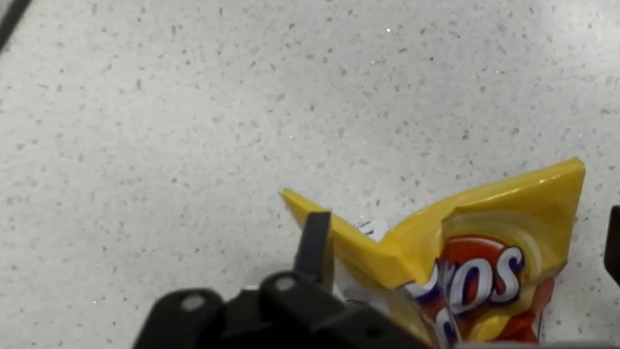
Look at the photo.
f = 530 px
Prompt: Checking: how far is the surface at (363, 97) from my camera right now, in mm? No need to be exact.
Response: 224 millimetres.

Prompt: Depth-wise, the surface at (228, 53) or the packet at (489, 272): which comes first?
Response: The packet at (489, 272).

